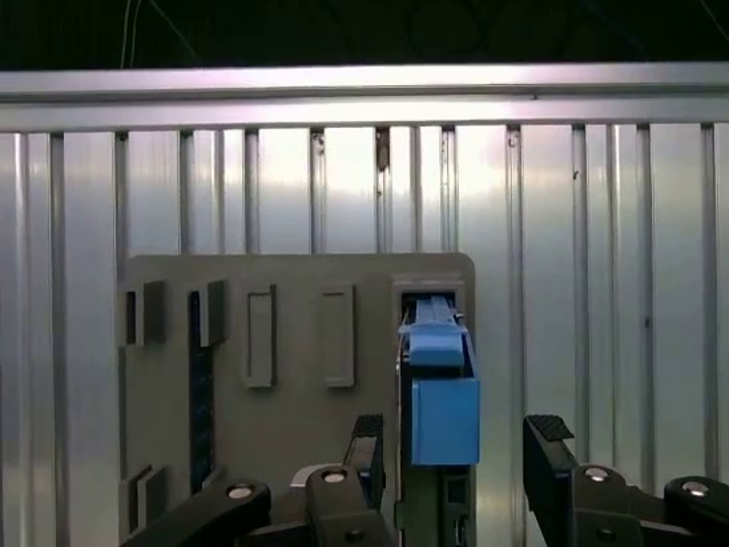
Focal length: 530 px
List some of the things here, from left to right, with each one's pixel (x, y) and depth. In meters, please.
gray plastic panel: [305, 346]; 0.311 m
blue plastic connector: [442, 361]; 0.156 m

